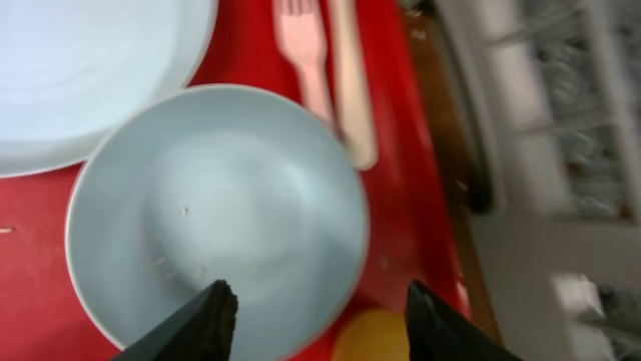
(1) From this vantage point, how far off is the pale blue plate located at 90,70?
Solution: I'd say 6.1 in.
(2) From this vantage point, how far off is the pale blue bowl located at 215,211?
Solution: I'd say 6.8 in.
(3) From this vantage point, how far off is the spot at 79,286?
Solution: I'd say 4.5 in.
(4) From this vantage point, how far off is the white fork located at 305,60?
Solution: I'd say 7.4 in.
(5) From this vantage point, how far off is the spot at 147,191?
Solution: I'd say 6.1 in.
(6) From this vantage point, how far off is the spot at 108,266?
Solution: I'd say 5.0 in.
